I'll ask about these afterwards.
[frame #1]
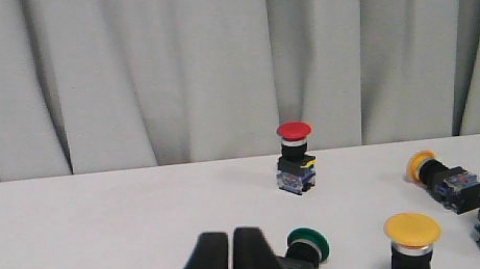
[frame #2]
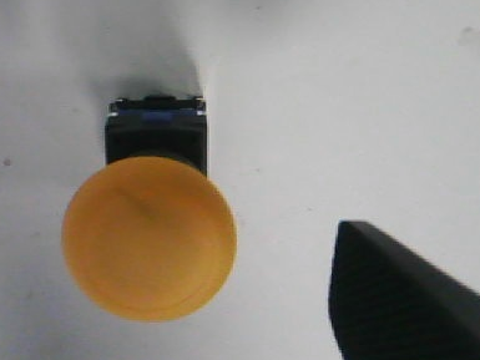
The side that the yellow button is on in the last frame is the left.
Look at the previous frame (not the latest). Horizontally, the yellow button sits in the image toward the right.
